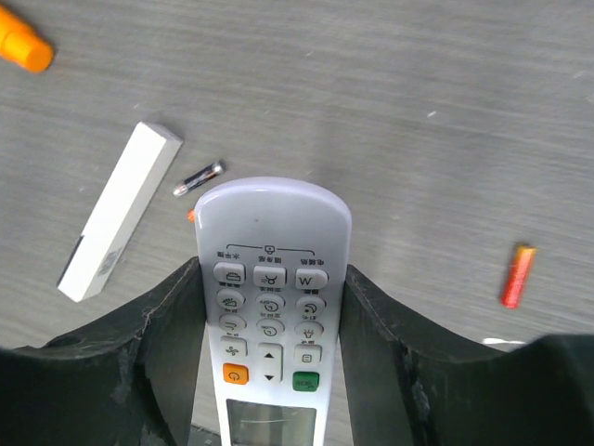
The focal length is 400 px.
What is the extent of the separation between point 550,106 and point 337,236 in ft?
0.722

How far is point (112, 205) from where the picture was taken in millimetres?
294

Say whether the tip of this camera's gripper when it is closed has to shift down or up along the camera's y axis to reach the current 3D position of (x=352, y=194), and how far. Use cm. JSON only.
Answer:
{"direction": "up", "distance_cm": 3.8}

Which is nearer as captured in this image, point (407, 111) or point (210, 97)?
point (407, 111)

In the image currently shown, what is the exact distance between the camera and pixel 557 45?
25.3cm

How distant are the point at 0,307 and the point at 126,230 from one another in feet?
0.558

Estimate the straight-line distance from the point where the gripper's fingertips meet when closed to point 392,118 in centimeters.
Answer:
17.2

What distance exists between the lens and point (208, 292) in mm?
107

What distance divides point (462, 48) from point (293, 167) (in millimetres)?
135

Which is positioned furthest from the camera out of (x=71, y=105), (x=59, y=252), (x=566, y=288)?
(x=59, y=252)

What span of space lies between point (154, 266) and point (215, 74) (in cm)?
15.9

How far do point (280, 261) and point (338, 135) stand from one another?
0.183 meters

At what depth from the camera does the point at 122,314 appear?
0.287 feet

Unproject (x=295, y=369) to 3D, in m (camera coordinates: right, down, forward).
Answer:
(-0.001, 0.052, 0.142)

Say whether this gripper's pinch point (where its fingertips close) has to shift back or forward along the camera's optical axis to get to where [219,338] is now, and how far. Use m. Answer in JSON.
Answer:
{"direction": "back", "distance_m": 0.049}

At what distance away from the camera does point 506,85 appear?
262 millimetres

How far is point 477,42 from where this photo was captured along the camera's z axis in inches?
10.28

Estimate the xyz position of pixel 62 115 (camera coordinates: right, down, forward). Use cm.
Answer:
(-19.4, -8.9, 32.2)

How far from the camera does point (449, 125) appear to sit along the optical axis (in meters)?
0.271

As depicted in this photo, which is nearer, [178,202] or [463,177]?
[463,177]

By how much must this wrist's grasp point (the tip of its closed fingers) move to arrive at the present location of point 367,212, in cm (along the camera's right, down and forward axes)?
(5.9, -2.5, 14.0)

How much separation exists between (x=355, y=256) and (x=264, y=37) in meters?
0.170

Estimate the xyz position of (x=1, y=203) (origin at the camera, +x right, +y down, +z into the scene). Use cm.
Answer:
(-26.5, -1.7, 34.6)

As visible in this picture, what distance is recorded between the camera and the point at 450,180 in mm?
276

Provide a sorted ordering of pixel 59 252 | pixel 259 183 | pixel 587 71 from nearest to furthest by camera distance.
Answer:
pixel 259 183, pixel 587 71, pixel 59 252

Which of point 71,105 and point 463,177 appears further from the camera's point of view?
point 71,105

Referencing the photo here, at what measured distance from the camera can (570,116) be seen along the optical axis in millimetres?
258
